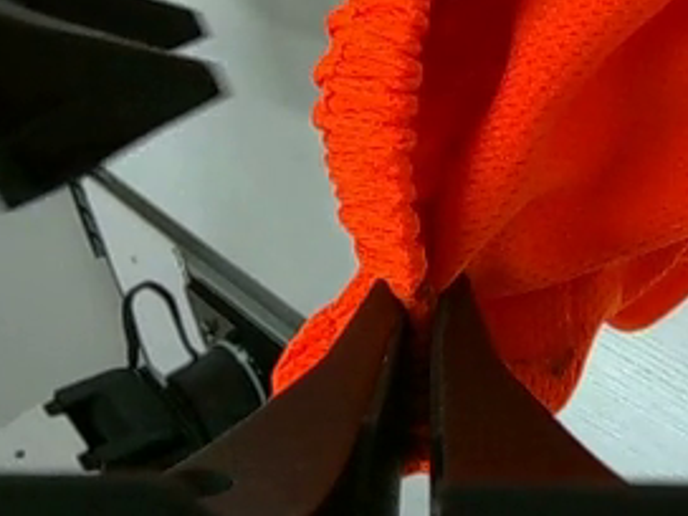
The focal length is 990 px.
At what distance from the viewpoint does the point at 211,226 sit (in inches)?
28.35

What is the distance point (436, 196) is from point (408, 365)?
0.037 meters

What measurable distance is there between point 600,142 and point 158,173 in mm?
653

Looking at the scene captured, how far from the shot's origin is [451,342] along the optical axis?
0.360 feet

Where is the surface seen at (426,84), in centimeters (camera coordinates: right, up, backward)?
(1.1, 2.4, -13.6)

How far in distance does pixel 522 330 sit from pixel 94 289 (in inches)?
35.94

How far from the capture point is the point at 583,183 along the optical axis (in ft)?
0.483

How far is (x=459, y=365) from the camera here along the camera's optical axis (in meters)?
0.103

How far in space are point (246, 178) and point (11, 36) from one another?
28.7cm

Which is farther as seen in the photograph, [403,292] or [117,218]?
[117,218]

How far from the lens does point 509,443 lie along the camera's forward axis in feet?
0.273

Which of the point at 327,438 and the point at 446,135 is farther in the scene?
the point at 446,135

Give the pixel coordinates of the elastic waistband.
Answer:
[395, 6]

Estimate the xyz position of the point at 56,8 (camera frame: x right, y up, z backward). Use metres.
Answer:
(-0.120, 0.106, -0.429)

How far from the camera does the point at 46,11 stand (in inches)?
16.80

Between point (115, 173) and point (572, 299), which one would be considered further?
point (115, 173)

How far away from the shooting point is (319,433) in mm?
86

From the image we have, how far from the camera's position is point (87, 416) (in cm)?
67.7
